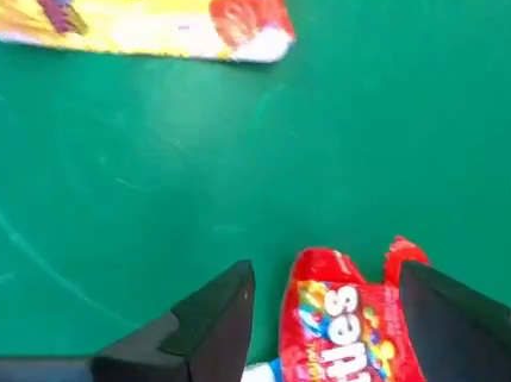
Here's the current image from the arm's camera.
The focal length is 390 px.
If the photo is flipped horizontally, on which side of the red candy packet seen at (354, 377) would the yellow packet seen at (216, 26) appear: left or right? right
To crop this photo so the red candy packet seen at (354, 377) stays in but the yellow packet seen at (216, 26) is cut off, which side should I trim from, left or right? left
